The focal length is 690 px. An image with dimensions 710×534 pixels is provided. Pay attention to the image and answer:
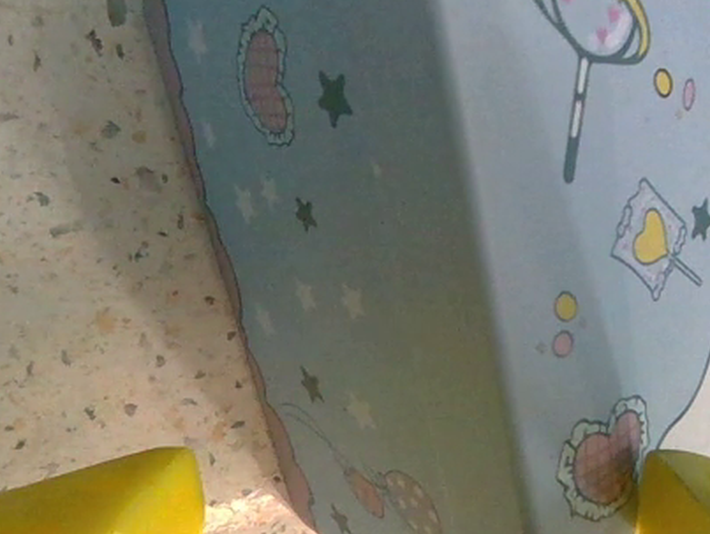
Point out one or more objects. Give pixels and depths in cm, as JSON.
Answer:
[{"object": "tin box", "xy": [548, 163], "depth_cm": 7.0}]

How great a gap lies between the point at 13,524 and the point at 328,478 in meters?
0.06

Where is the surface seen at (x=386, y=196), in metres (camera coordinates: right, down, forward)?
(0.004, -0.008, 0.076)

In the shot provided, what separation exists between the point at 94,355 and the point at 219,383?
0.02m

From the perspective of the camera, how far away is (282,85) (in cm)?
8.7

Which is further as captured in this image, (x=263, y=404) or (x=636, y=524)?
(x=263, y=404)

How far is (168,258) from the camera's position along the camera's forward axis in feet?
0.41

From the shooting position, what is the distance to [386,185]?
7.6 cm

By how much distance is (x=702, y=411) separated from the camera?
0.10 metres

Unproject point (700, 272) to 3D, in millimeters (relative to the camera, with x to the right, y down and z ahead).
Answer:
(48, 1, 91)

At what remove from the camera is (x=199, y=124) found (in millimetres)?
113

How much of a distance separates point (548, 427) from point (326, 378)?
42 millimetres

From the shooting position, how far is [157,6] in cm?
11.1

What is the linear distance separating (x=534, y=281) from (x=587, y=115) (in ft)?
0.06

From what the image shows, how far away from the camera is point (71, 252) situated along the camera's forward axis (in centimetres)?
11.7

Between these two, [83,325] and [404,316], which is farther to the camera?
[83,325]

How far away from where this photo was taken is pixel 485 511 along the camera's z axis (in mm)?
85

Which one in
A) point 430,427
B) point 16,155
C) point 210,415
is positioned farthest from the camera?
point 210,415
